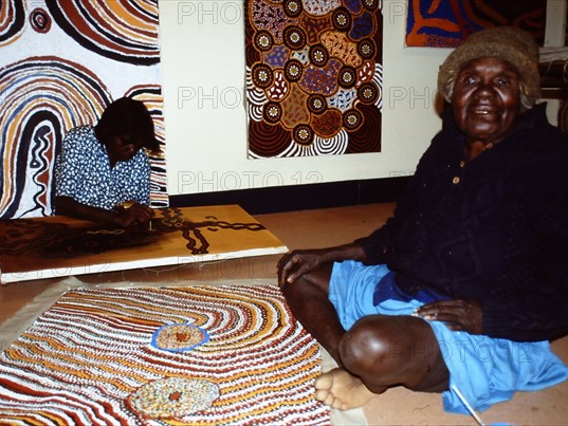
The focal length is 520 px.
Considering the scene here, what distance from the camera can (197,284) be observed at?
249 cm

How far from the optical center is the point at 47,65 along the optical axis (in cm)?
342

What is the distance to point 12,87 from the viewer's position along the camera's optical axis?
11.1 ft

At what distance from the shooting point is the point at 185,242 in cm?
280

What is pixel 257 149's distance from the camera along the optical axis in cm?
401

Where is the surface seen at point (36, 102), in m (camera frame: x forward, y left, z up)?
(3.44, 1.64, 0.73)

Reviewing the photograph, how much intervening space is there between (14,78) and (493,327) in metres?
3.28

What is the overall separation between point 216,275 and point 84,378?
41.6 inches

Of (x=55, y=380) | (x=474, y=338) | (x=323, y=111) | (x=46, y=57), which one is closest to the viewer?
(x=474, y=338)

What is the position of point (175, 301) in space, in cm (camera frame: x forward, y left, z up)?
(229, 48, -39)

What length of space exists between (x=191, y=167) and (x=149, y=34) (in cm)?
97

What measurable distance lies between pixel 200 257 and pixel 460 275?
153 cm

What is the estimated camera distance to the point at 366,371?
128 centimetres

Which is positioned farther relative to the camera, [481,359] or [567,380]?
[567,380]

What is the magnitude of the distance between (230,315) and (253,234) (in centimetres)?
90

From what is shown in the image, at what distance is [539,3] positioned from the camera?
4633mm

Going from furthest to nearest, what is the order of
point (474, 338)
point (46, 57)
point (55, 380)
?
point (46, 57), point (55, 380), point (474, 338)

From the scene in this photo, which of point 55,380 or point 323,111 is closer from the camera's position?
point 55,380

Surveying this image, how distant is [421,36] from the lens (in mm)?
4314

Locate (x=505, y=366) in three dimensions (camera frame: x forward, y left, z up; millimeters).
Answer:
(1398, -590, -410)

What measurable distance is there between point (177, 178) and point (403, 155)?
6.44ft

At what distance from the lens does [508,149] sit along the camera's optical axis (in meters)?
1.38

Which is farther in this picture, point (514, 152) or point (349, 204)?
point (349, 204)
